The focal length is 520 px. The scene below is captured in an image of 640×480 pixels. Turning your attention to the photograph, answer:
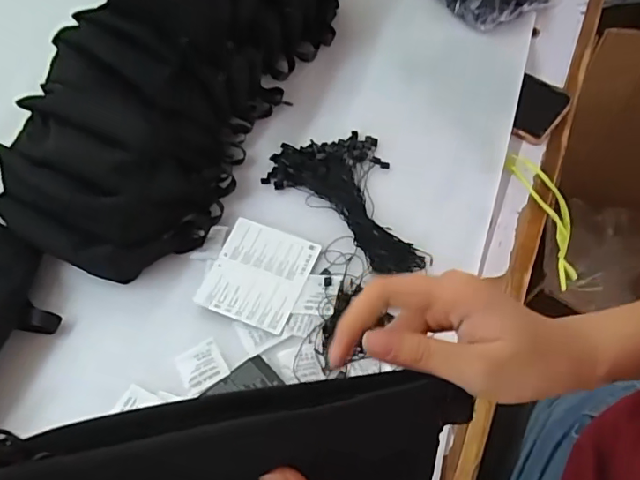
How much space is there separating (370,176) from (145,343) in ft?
0.902

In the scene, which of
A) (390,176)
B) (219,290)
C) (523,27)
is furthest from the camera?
(523,27)

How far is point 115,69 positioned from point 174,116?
79mm

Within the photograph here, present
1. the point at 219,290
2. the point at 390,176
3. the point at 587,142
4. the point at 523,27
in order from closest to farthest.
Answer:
the point at 219,290 → the point at 390,176 → the point at 523,27 → the point at 587,142

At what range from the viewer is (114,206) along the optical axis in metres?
0.490

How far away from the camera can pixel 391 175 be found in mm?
543

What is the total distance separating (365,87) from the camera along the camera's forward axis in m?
0.604

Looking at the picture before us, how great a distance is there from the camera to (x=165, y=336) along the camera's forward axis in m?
0.479

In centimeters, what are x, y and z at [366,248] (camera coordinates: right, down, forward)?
(4.6, 0.9, 49.7)

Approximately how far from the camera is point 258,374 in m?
0.441

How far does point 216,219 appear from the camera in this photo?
1.772ft

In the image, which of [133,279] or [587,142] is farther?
[587,142]

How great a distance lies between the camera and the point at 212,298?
488mm

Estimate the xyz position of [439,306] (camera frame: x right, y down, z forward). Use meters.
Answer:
(0.061, 0.034, 0.254)

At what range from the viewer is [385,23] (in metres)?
0.657

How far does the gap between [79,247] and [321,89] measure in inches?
12.03

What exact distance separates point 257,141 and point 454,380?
403 millimetres

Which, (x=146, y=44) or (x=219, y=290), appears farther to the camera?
(x=146, y=44)

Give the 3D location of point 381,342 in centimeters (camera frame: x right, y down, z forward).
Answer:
(3.1, 5.1, 24.8)

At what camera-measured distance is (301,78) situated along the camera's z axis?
617 mm

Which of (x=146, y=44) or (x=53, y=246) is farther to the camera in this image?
(x=146, y=44)

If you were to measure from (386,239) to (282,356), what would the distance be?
0.148 metres

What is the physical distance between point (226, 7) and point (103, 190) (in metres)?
0.212
